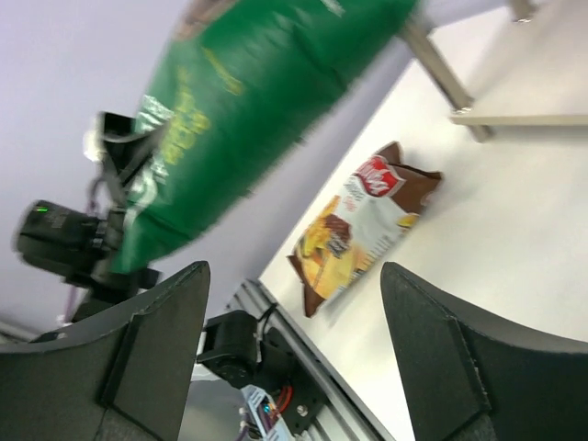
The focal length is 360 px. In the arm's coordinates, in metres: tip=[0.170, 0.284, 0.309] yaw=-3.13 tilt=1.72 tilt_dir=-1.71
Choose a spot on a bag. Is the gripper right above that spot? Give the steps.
Bag: pixel (243, 82)
Where the gripper would land: below the picture
Offset right in the picture ~ 0.016 m
Offset up in the picture ~ 0.093 m
Picture right, in the arm's axes = (cos(yaw), sin(yaw)) = (cos(-3.13), sin(-3.13)) = (-1.000, -0.012)
Picture up, in the arm's axes = (-sin(yaw), cos(yaw)) = (0.012, -1.000)
Move = offset right * picture right + offset up * picture up = 0.016 * (-1.000, -0.012) + 0.093 * (0.012, -1.000) = (-0.015, -0.093) m
Goal = tip + move = (0.170, 0.284) + (-0.015, -0.093) = (0.155, 0.191) m
Distance to move = sqrt((-0.015)**2 + (-0.093)**2) = 0.094 m
Lined up (within 0.02 m)? 0.094 >= 0.02, so no
